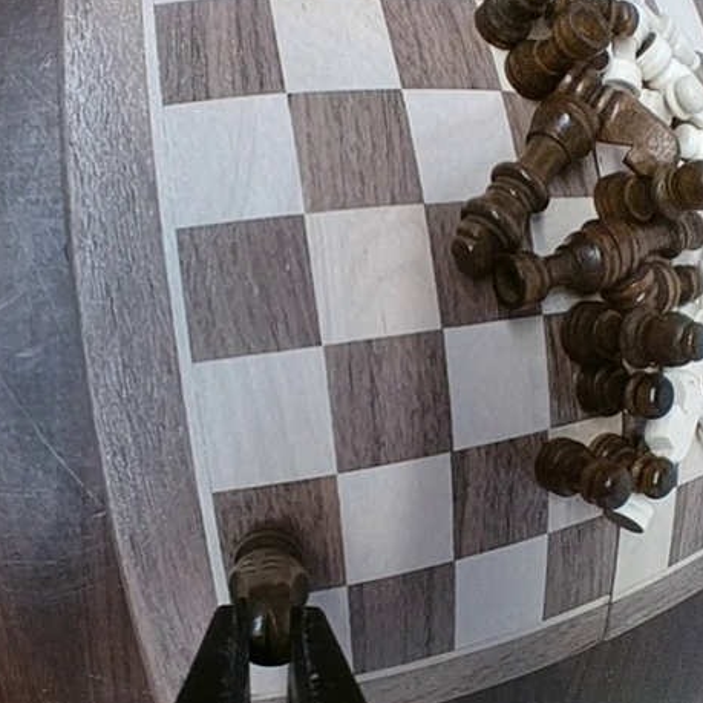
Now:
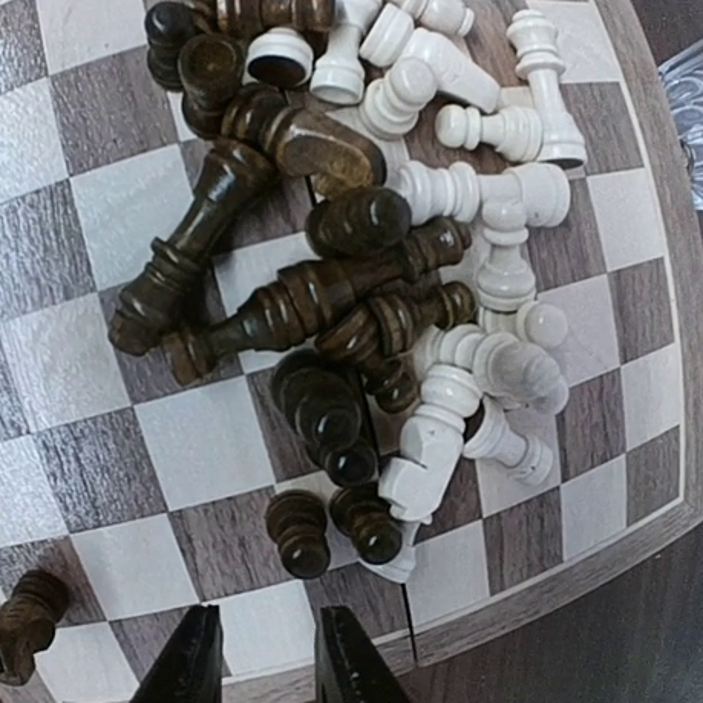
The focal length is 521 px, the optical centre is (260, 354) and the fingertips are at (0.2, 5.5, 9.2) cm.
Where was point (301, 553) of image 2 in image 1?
[611, 482]
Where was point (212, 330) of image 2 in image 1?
[547, 259]
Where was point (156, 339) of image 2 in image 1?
[498, 256]
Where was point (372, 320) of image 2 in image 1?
[656, 281]
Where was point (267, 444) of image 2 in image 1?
[550, 388]
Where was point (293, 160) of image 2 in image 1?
[617, 129]
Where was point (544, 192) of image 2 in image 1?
out of view
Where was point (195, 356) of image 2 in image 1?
[541, 278]
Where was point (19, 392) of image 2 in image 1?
[316, 295]
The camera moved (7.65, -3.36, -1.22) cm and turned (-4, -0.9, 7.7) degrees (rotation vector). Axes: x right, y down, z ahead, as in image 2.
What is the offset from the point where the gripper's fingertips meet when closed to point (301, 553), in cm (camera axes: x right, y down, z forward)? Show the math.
Same point in image 1: (611, 482)
Lens distortion: too large to triangulate
Estimated depth ≈ 11.1 cm
Right of the camera ≈ 0.9 cm
Down from the camera ≈ 4.5 cm
From the fingertips = (right, down, depth) − fingertips = (0.9, 4.5, 11.1) − (0.2, 5.5, 9.2) = (0.7, -1.0, 1.9) cm
Between the fingers? no
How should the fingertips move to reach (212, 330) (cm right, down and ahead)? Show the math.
Same point in image 1: (547, 259)
Lens distortion: too large to triangulate
Estimated depth ≈ 11.7 cm
Right of the camera = (x − centre x) × depth / focal length = (212 − 260) × 11.7 / 521 = -1.1 cm
Down from the camera = (y − centre y) × depth / focal length = (330 − 354) × 11.7 / 521 = -0.5 cm
From the fingertips = (right, down, depth) − fingertips = (-1.1, -0.5, 11.7) − (0.2, 5.5, 9.2) = (-1.3, -6.0, 2.5) cm
Between the fingers? no
